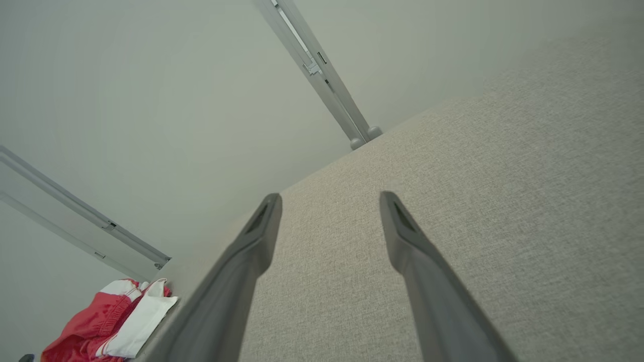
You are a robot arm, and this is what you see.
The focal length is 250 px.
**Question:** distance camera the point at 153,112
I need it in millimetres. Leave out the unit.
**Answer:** 680

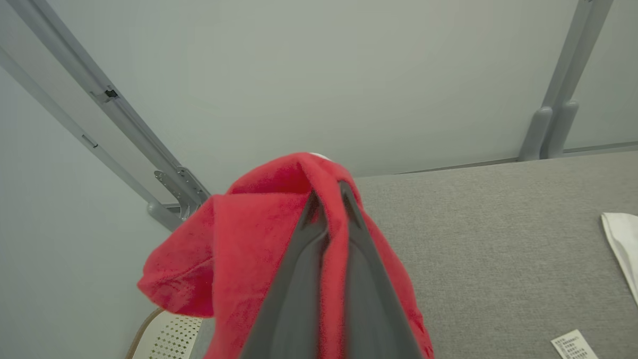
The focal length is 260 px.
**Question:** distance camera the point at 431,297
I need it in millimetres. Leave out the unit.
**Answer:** 237

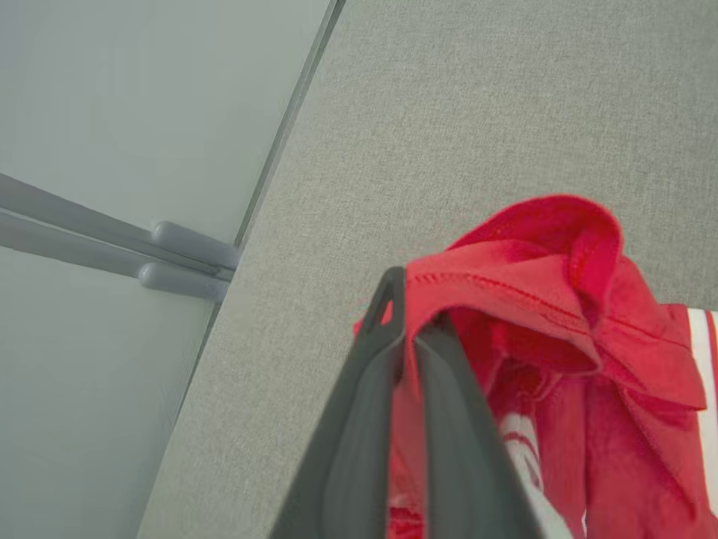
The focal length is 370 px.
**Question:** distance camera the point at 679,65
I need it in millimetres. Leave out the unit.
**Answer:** 218

